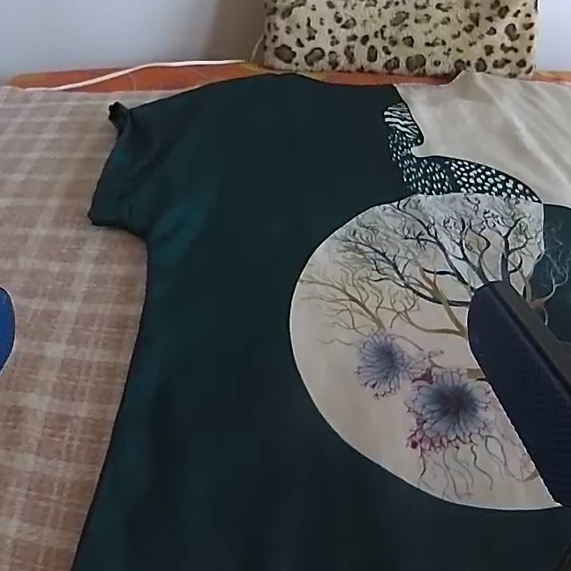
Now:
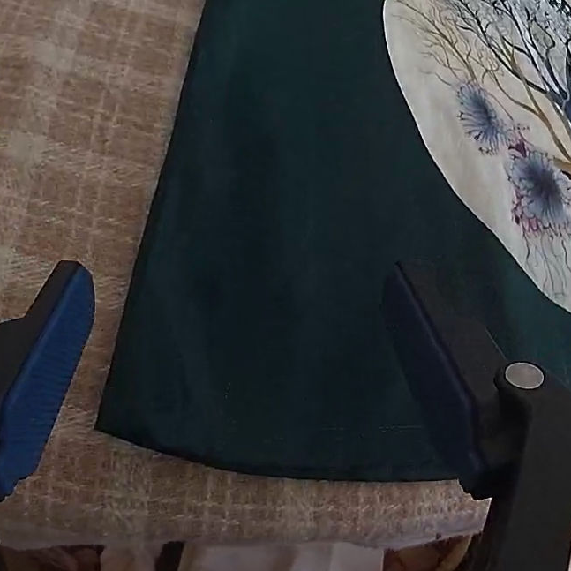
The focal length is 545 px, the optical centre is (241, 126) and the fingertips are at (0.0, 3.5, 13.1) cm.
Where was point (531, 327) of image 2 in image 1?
[418, 532]
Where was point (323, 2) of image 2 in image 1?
[234, 311]
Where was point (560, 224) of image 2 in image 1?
[472, 431]
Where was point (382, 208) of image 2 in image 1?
[268, 469]
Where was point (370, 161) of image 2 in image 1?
[260, 434]
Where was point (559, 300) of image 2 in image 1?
[464, 500]
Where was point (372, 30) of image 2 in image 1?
[278, 321]
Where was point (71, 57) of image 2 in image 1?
[49, 401]
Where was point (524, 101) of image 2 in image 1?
[441, 324]
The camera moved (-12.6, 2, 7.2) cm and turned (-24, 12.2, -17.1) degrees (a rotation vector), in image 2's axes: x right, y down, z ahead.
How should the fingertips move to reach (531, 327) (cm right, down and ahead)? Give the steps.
Match in image 1: (418, 532)
Lens distortion: too large to triangulate
Depth ≈ 18.7 cm
Right of the camera ≈ 11.7 cm
Down from the camera ≈ 8.2 cm
Offset = (right, down, depth) - fingertips = (11.7, 8.2, 18.7) - (0.0, 3.5, 13.1) = (11.7, 4.7, 5.6) cm
Between the fingers? no
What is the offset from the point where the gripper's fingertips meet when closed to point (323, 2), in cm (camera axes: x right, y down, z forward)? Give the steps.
Match in image 1: (234, 311)
Lens distortion: small
Corrected for the turn = (234, 311) rotated by (24, -12.2, 17.1) degrees = (99, 53)
Shift in x = 99 - 323 = -224 px
Pixels from centre = 99 - 241 = -142 px
Depth = (focal length · move right - pixels from centre · move ahead) / shift = (545 · (-12.6) - (-142) · 7.2) / (-224) = (-6867 - (-1022.4)) / (-224) = -5844.6 / (-224) = 26.1 cm
Right of the camera ≈ 4.0 cm
Down from the camera ≈ -6.1 cm
Offset = (right, down, depth) - fingertips = (4.0, -6.1, 26.1) - (0.0, 3.5, 13.1) = (4.0, -9.6, 13.0) cm
Between the fingers? no
